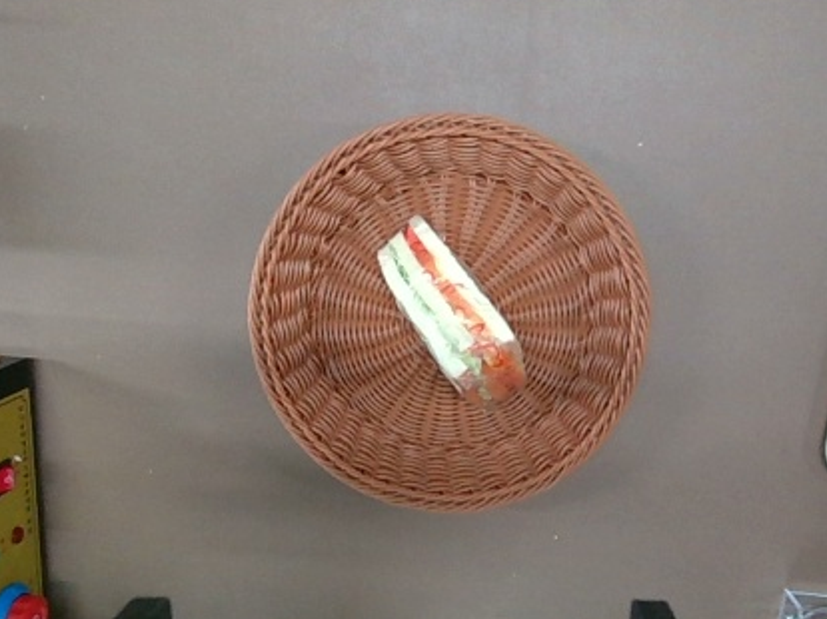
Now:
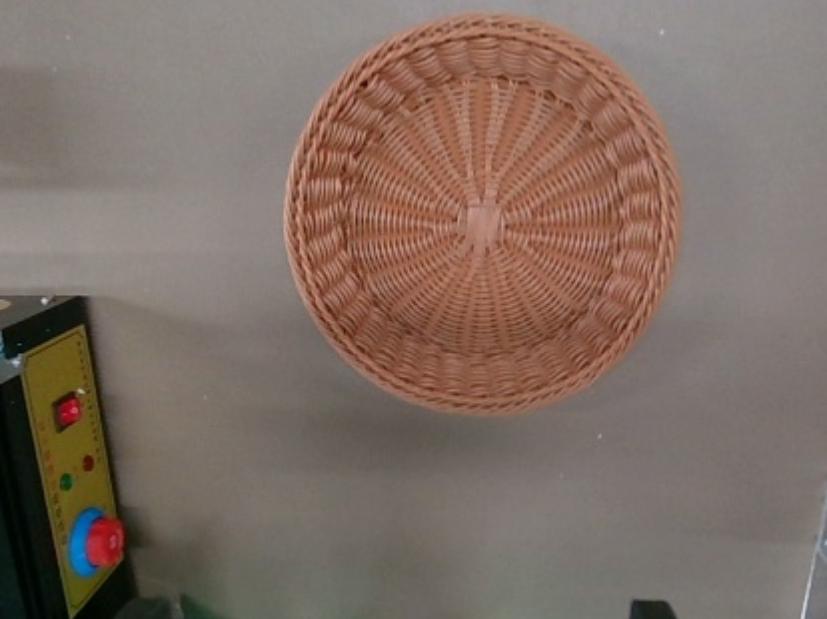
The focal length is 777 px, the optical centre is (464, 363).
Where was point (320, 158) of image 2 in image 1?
[291, 240]
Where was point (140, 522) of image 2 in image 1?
[68, 598]
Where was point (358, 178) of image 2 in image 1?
[328, 262]
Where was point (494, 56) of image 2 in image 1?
[474, 155]
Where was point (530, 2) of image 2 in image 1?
[513, 105]
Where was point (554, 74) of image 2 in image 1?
[532, 177]
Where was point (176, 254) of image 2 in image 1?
[134, 323]
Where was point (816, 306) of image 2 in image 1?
[777, 421]
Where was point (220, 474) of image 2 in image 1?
[159, 552]
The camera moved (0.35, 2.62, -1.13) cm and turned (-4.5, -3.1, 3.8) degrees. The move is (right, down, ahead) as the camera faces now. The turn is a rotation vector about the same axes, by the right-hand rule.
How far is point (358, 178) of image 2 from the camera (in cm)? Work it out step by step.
Match in image 1: (328, 262)
Lens distortion: small
With the camera's turn undone = (328, 262) rotated by (4.5, 3.1, -3.8) degrees = (361, 208)
Disparity in y = 208 - 178 = 30 px
Pixels from centre = 208 - 363 = -155 px
Depth = (focal length * move down - pixels from centre * move ahead) / disparity = (777 * 2.62 - (-155) * (-1.13)) / 30 = (2035.74 - 175.15) / 30 = 1860.59 / 30 = 62.0 cm
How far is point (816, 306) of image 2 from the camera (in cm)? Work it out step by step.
Match in image 1: (777, 421)
Lens distortion: small
With the camera's turn undone = (777, 421) rotated by (4.5, 3.1, -3.8) degrees = (828, 338)
Disparity in y = 338 - 306 = 32 px
Pixels from centre = 338 - 363 = -25 px
Depth = (focal length * move down - pixels from centre * move ahead) / disparity = (777 * 2.62 - (-25) * (-1.13)) / 32 = (2035.74 - 28.25) / 32 = 2007.49 / 32 = 62.7 cm
